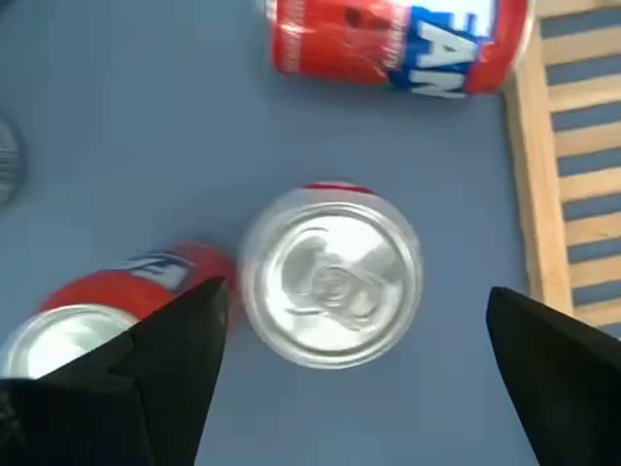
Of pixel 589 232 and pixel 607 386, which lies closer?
pixel 607 386

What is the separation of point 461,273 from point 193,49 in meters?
0.201

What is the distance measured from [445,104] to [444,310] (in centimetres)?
12.0

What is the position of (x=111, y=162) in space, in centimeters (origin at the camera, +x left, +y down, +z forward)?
(11.6, -4.1, 24.7)

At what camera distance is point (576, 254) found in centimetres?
25.0

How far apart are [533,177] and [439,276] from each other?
0.250 ft

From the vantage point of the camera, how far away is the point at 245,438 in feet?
0.818

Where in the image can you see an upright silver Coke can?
[331,291]

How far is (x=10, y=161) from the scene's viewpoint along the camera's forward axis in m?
0.242

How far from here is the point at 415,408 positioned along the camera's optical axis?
0.250 m

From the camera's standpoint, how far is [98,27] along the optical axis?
238 mm

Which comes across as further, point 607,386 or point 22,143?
point 22,143

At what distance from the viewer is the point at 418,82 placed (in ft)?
0.561

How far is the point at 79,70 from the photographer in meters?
0.241

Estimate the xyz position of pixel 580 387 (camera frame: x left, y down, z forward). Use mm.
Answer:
(-49, 28, 74)

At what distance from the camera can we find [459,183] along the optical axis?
24.4 cm

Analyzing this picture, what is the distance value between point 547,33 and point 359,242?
199 mm
